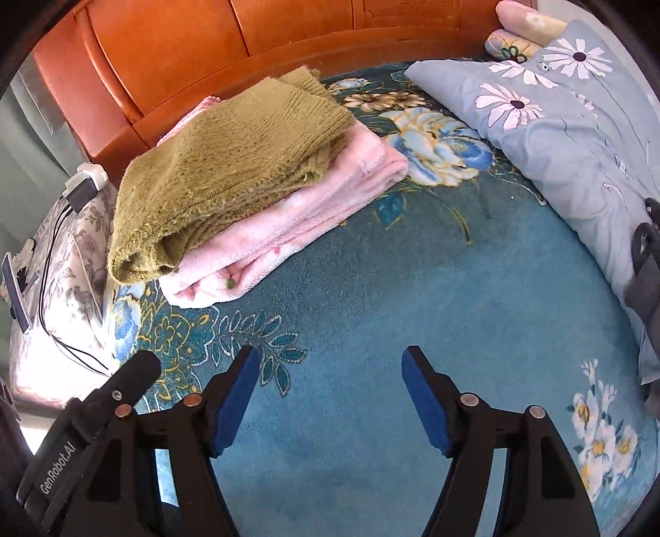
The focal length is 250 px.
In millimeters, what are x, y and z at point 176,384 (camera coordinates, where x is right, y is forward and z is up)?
(-162, 219, -108)

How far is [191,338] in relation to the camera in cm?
24.2

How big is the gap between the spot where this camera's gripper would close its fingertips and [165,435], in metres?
0.090

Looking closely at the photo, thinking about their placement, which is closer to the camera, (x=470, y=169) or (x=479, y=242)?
(x=479, y=242)

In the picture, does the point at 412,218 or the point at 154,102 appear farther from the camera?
the point at 154,102

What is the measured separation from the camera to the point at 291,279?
10.03 inches

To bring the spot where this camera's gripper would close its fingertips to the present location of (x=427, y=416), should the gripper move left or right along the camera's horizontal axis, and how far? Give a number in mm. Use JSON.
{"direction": "right", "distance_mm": 36}

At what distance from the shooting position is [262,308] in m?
0.245

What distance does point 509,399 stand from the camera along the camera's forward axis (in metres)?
0.168

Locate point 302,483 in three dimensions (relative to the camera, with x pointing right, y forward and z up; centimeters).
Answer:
(-2.2, 16.7, -17.3)

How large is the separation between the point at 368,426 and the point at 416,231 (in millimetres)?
199

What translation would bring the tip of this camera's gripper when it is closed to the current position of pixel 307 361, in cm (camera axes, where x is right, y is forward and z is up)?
(-2.0, 8.7, -3.3)

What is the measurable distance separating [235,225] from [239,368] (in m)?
0.160

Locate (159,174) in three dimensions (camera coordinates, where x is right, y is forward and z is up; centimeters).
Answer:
(-17.0, 19.5, 10.8)

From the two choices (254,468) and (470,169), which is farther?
(470,169)

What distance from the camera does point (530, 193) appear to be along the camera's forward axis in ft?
0.822

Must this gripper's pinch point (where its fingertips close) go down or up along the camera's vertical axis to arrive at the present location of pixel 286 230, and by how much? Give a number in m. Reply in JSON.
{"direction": "up", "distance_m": 0.086}

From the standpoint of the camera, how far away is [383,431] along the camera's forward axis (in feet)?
0.589

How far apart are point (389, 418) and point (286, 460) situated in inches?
3.79

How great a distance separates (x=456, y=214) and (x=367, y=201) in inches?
4.13

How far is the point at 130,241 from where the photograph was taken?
0.152m

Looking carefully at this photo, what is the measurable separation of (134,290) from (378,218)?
1.118ft

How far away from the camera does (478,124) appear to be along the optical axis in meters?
0.286

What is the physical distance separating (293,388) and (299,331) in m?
0.053

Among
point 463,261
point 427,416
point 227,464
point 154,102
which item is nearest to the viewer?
point 427,416

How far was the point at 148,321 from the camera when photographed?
25.9 cm

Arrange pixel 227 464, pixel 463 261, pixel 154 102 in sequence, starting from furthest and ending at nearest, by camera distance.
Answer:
1. pixel 154 102
2. pixel 463 261
3. pixel 227 464
